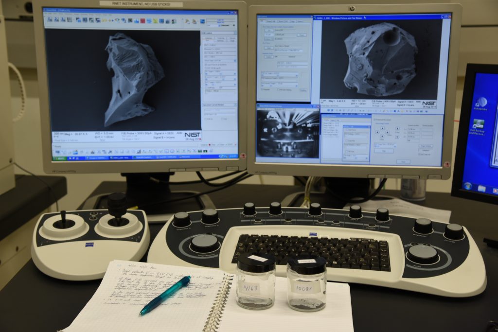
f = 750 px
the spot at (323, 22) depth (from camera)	140.5 centimeters
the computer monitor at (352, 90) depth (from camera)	142.3 centimeters
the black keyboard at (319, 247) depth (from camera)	127.1 centimeters
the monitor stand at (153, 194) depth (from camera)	158.7 centimeters
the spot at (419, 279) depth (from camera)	119.1 centimeters
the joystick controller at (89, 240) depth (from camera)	129.1 centimeters
